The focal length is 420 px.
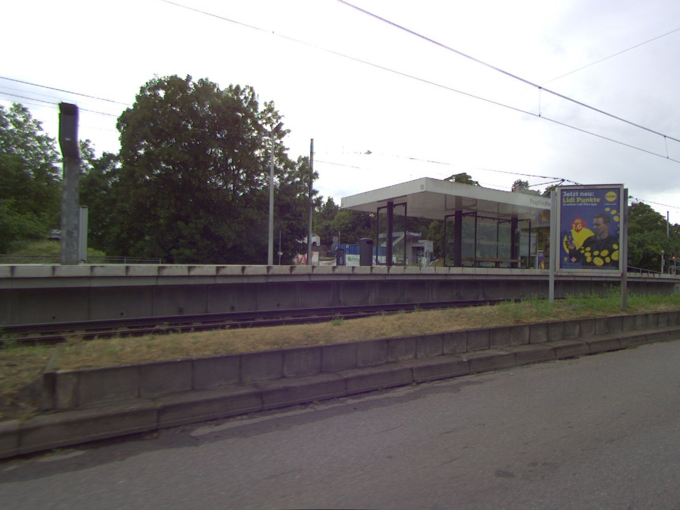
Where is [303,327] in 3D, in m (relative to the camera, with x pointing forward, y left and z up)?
(5.81, 0.51, -0.98)

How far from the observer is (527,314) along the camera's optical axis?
7529mm

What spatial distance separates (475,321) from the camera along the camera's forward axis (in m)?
6.72

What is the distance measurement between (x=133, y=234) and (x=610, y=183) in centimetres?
2909

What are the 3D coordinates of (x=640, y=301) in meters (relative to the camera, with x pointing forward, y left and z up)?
(10.06, -7.11, -1.06)

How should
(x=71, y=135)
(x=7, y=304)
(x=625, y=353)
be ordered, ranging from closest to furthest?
1. (x=625, y=353)
2. (x=7, y=304)
3. (x=71, y=135)

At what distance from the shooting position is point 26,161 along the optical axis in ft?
202

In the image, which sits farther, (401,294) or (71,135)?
(401,294)

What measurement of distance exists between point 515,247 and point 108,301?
16.8 meters

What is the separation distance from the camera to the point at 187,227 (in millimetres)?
29364

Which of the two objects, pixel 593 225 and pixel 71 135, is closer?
pixel 71 135

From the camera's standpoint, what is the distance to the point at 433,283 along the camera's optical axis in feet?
44.6

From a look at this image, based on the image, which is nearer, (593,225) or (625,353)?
(625,353)

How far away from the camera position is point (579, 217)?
31.2ft

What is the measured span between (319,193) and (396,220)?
4152 centimetres

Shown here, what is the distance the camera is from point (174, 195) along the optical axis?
34.2 meters

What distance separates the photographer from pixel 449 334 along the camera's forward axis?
20.2 feet

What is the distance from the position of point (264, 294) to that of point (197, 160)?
73.1 ft

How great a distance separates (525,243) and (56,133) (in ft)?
60.6

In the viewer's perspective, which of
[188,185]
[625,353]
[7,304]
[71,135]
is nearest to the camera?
[625,353]

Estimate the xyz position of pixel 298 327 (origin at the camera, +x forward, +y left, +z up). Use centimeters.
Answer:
(585, 59, -98)

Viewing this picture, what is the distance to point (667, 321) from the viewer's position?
9844 millimetres

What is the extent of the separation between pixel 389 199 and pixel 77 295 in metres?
10.4
